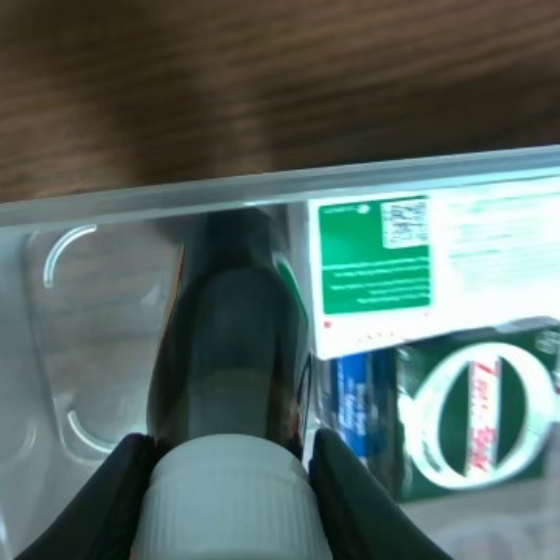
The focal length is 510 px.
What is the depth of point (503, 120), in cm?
21.1
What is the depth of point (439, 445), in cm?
17.3
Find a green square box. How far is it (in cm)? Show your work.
Location: (374, 231)
Endpoints: (321, 258), (430, 252)
Apparent size = sqrt((430 - 321)**2 + (258 - 252)**2) = 109 px
True size ~ 3.4 cm
Distance = focal length * true size / apparent size = 510 * 3.4 / 109 = 15.9 cm
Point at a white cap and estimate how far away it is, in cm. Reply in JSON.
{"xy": [229, 511], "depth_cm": 6.5}
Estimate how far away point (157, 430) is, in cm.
8.9
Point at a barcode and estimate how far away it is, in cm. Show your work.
Location: (405, 212)
Endpoints: (404, 201), (406, 246)
Apparent size = sqrt((406 - 404)**2 + (246 - 201)**2) = 45 px
True size ~ 1.4 cm
Distance = focal length * true size / apparent size = 510 * 1.4 / 45 = 15.9 cm
